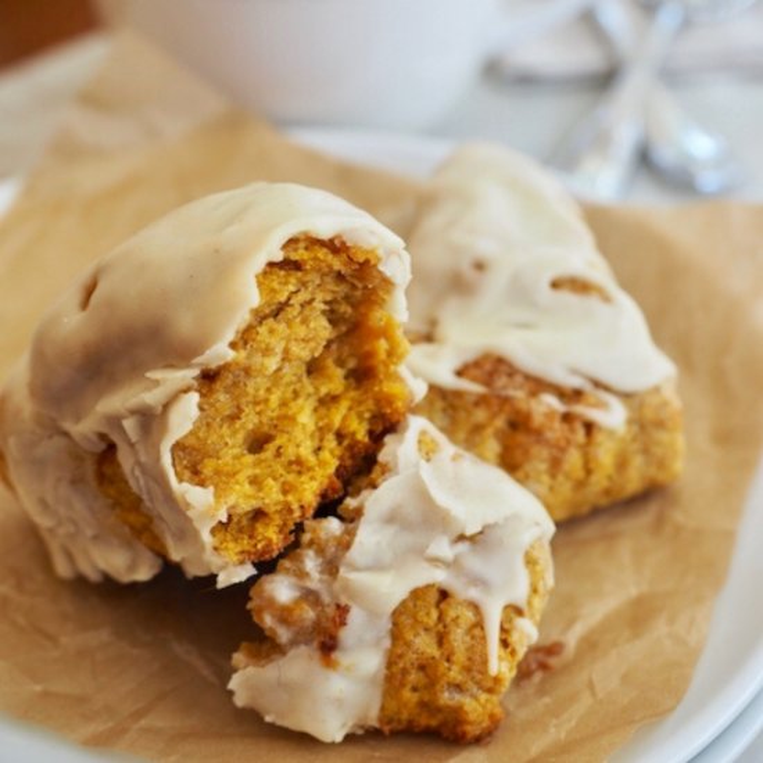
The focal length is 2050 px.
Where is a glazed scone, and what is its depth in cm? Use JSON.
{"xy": [536, 339], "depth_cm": 43.1}
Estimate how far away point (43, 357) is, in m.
0.387
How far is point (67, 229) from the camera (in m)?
0.519
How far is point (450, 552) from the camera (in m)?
0.381
